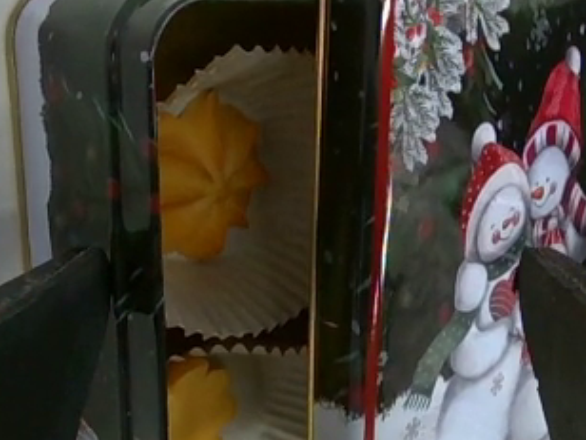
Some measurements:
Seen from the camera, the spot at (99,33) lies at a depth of 137 millimetres.
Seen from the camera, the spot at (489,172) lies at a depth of 182 millimetres.
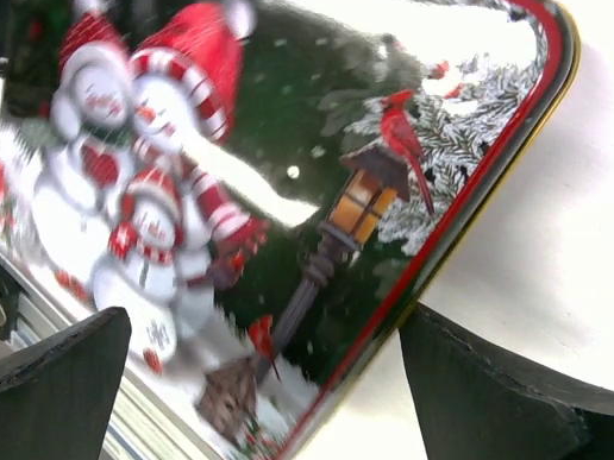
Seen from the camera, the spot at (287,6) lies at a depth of 118 millimetres.
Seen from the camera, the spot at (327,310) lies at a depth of 129 millimetres.
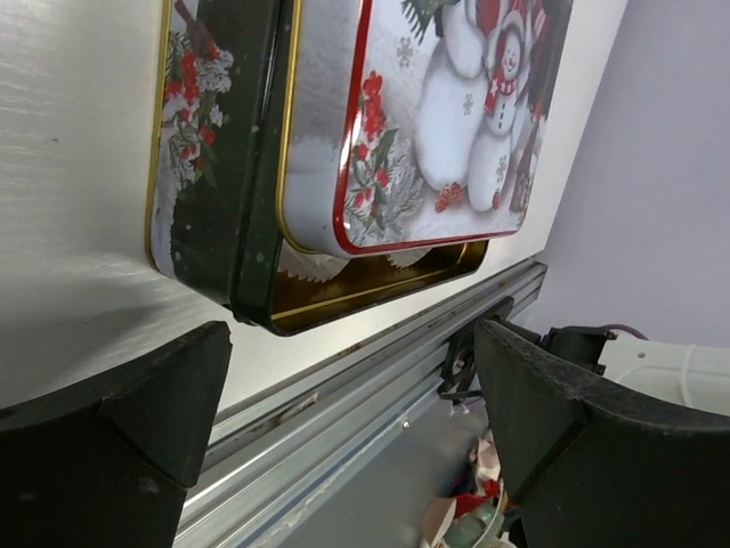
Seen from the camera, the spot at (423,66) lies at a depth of 115 millimetres.
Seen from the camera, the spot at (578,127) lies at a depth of 628 millimetres.
